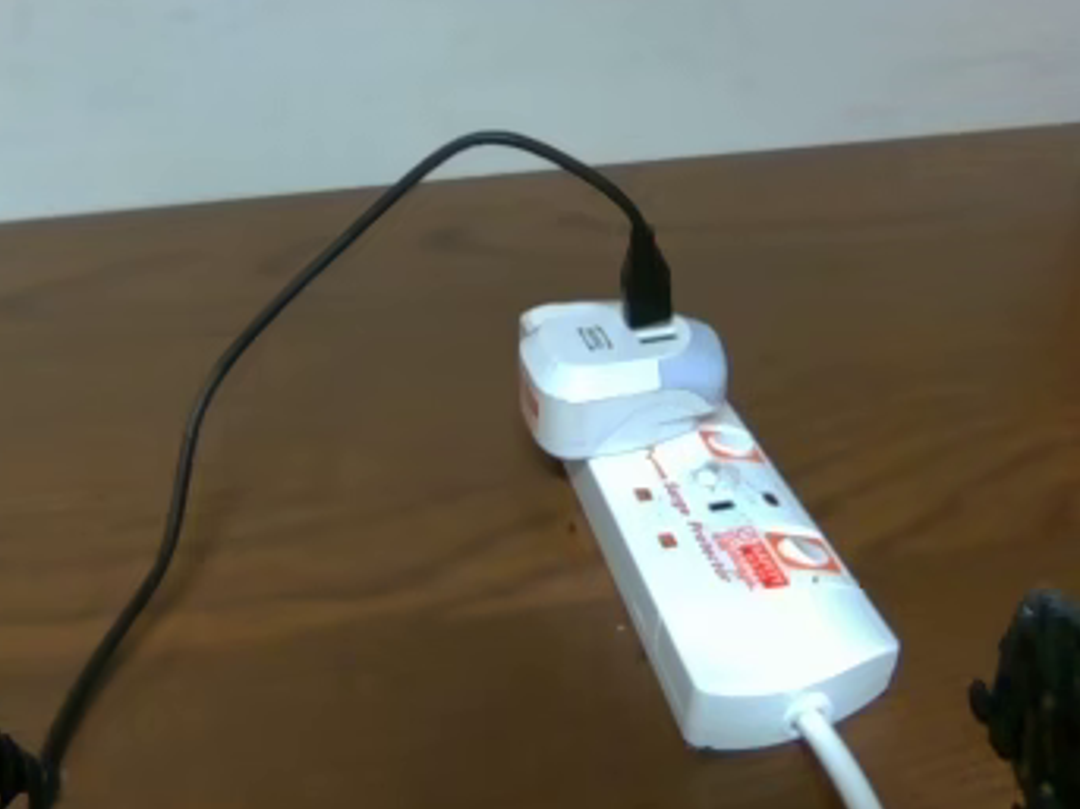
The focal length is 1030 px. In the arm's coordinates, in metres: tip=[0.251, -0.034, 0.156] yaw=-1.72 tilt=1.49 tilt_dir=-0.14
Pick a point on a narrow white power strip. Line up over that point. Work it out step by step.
Narrow white power strip: at (766, 643)
Going straight down, the gripper lands: below the picture
Error right in the picture ≈ 0.082 m
Error up in the picture ≈ 0.138 m
Picture right, in the arm's axes = (cos(yaw), sin(yaw)) = (cos(-1.72), sin(-1.72)) = (-0.149, -0.989)
Picture up, in the arm's axes = (-sin(yaw), cos(yaw)) = (0.989, -0.149)
Move = error right · picture right + error up · picture up = 0.082 · (-0.149, -0.989) + 0.138 · (0.989, -0.149) = (0.124, -0.102) m
New position = tip + move = (0.251, -0.034) + (0.124, -0.102) = (0.375, -0.136) m
Length of the move = √(0.124² + (-0.102)²) = 0.161 m
Lined up before moving (within 0.02 m)? 0.161 ≥ 0.02, so no
